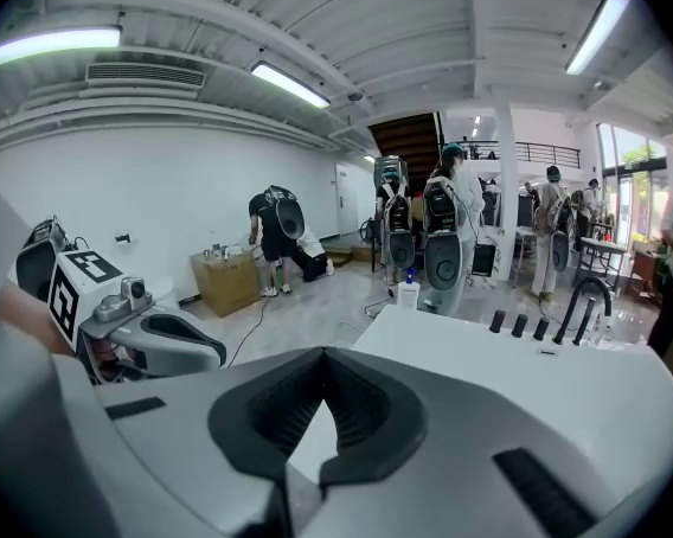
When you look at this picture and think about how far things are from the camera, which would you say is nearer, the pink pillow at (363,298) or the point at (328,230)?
not in view
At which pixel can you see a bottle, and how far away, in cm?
(408,290), 74 centimeters
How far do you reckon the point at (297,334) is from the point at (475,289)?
~231 centimeters
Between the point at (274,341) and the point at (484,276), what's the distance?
~267 centimeters
